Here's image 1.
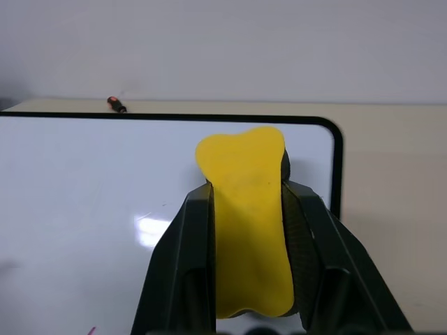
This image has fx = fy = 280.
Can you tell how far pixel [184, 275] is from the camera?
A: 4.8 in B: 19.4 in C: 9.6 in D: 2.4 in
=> D
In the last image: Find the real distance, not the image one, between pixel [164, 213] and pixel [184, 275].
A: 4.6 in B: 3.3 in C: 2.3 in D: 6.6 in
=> B
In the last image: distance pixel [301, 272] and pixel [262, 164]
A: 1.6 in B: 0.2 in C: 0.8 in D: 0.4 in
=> A
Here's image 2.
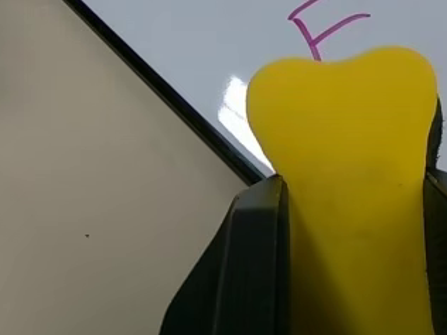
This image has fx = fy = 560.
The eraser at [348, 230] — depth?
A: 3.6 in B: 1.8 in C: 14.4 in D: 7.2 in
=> A
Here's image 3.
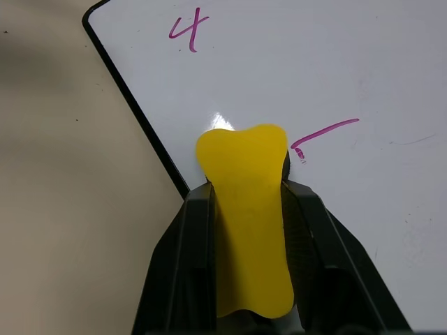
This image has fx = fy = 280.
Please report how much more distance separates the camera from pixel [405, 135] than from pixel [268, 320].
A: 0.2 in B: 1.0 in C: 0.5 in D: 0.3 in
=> B
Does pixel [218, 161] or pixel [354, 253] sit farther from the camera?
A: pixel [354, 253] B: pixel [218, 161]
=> B
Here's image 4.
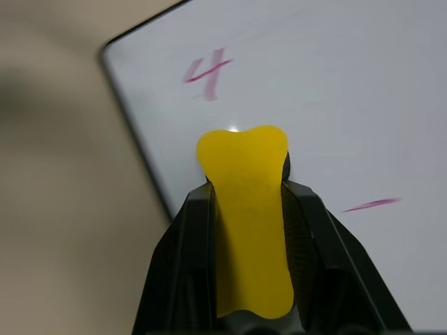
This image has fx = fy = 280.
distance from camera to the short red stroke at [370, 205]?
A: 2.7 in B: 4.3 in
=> B
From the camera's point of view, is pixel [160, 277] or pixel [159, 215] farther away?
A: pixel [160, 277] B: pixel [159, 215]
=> B
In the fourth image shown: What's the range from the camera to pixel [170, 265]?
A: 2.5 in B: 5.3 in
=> A
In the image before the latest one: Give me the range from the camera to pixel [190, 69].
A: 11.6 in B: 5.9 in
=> B
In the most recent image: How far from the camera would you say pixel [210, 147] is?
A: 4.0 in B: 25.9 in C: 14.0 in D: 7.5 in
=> A
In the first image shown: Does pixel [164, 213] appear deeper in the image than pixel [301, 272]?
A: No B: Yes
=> B
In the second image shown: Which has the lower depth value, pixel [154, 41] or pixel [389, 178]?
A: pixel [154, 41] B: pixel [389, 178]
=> B
